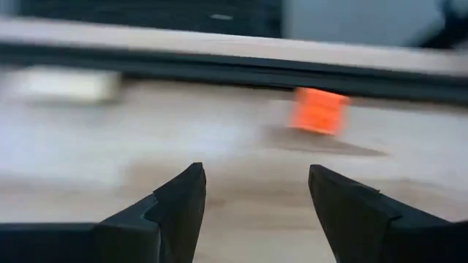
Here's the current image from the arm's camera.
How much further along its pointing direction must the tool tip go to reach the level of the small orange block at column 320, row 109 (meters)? About 0.083 meters, forward only.
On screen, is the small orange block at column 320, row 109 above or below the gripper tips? The small orange block at column 320, row 109 appears above the gripper tips in the picture.
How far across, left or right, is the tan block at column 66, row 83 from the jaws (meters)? I'd say 0.155 meters to the left.
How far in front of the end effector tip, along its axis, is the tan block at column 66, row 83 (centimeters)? Something like 10.3 centimeters.
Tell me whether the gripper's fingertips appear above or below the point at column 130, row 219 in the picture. The gripper's fingertips appear above the point at column 130, row 219 in the picture.
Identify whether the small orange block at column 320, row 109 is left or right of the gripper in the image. From what I can see, right.
